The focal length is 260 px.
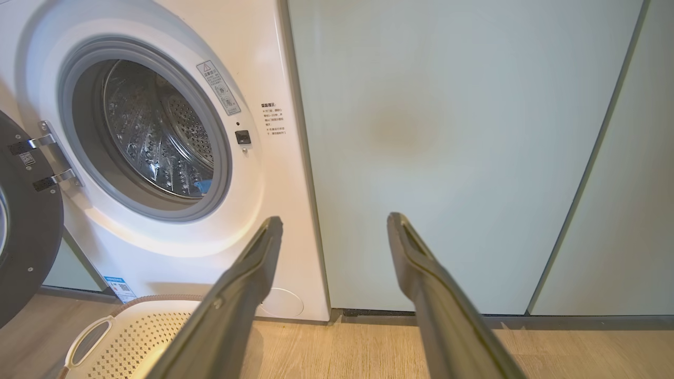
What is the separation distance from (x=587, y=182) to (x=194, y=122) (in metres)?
0.65

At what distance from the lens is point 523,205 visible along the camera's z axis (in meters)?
0.40

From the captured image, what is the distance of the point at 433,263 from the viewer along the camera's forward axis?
0.265ft

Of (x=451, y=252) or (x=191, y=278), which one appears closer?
(x=451, y=252)

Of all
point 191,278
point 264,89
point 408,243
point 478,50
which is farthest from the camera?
point 191,278

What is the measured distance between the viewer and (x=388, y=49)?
314 mm

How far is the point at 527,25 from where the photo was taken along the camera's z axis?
28.4 centimetres

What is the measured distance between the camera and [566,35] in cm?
28.3

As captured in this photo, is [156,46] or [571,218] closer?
[156,46]

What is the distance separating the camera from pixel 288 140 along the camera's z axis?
15.35 inches

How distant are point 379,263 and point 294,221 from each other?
0.18 m

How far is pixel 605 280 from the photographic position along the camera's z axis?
450mm

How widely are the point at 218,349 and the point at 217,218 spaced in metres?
0.50

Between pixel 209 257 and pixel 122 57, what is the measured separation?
1.288 feet

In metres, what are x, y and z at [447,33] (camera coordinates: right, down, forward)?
(0.133, -0.188, 0.299)

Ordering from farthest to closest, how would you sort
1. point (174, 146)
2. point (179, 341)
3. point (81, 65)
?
point (174, 146) → point (81, 65) → point (179, 341)

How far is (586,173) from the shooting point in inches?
14.15

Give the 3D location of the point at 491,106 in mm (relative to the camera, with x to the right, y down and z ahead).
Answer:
(205, -111, 333)

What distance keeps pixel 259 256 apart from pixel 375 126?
313mm

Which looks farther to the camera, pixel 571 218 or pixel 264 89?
pixel 571 218

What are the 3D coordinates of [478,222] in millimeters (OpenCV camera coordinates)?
(237, 53, 422)

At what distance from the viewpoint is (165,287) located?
622 millimetres

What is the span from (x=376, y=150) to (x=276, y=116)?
155mm
